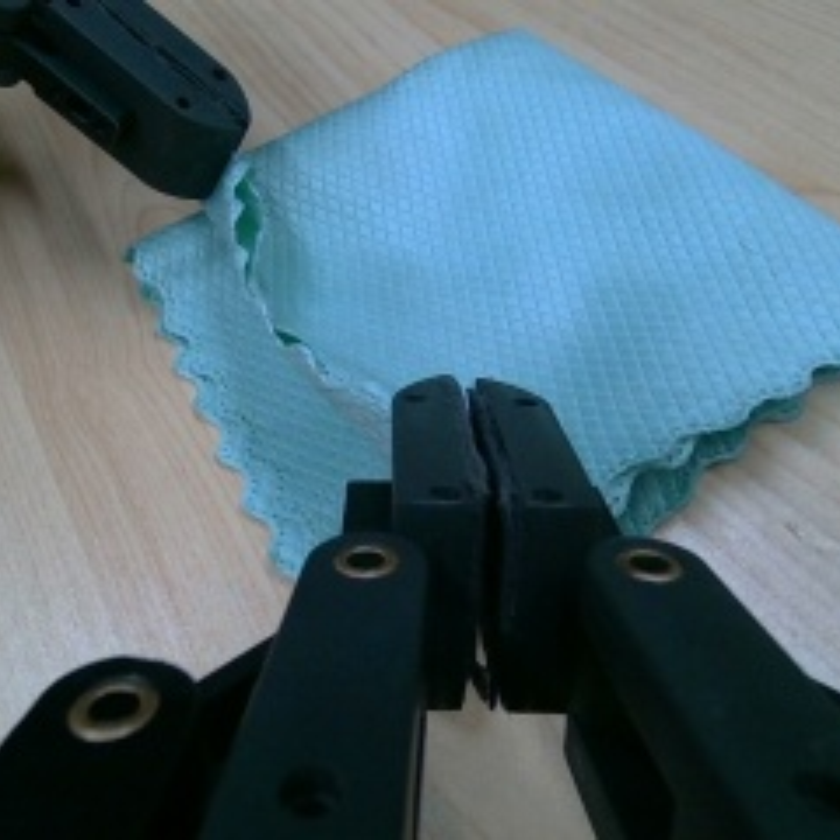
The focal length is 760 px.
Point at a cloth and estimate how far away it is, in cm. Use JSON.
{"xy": [498, 229], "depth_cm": 17.0}
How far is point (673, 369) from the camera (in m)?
0.14
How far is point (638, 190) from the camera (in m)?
0.16
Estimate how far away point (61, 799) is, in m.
0.05
